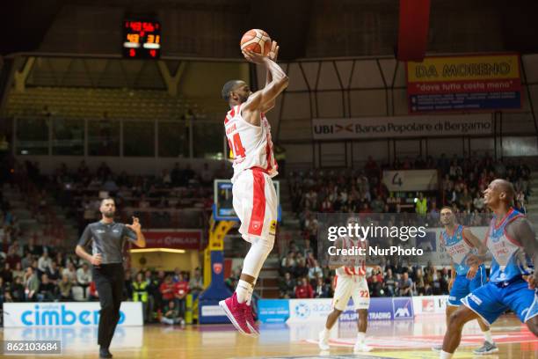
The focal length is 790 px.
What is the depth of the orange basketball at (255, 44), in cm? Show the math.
Edges: (240, 41), (270, 41)
Actual size ≈ 28.4 cm
Apparent size = 270 - 240 = 30 px
Depth = focal length * actual size / apparent size = 790 * 28.4 / 30 = 747.9 cm
